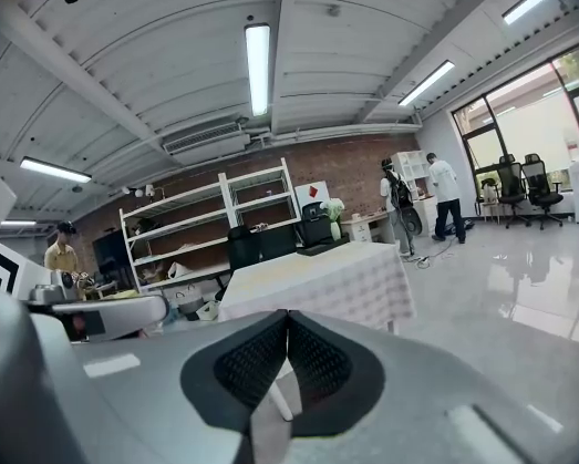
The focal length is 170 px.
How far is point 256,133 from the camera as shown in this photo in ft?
8.41

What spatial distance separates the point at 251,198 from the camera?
298.7 centimetres

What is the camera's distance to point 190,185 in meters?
2.85

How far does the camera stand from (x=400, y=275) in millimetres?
679

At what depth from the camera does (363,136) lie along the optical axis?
326.4cm

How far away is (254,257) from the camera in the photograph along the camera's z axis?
1997 mm

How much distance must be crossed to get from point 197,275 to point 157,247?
1263 millimetres

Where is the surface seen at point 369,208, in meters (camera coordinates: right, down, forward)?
(1.670, -0.484, 3.281)

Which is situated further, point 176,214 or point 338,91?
point 176,214

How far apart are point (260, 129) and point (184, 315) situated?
10.426 feet

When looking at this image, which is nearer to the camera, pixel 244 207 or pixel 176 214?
pixel 244 207

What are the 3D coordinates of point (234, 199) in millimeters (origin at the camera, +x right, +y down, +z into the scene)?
(-980, -567, 2842)

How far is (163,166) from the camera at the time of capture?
265.4 cm

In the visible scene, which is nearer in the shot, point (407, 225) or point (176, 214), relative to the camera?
point (407, 225)

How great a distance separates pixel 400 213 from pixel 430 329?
1806mm

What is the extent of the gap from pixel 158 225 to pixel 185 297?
1287 millimetres

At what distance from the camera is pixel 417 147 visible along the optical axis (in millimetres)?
3464

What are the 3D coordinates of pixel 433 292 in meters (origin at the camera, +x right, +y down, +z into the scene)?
(1.416, 0.608, 1.295)

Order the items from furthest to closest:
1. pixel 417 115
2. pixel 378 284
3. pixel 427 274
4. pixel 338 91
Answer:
pixel 417 115 → pixel 338 91 → pixel 427 274 → pixel 378 284

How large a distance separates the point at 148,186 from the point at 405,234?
426.3 centimetres

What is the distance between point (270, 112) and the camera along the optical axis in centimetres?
235.5

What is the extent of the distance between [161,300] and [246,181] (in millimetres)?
2662

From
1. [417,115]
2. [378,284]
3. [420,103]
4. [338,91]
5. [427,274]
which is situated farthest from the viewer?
[417,115]
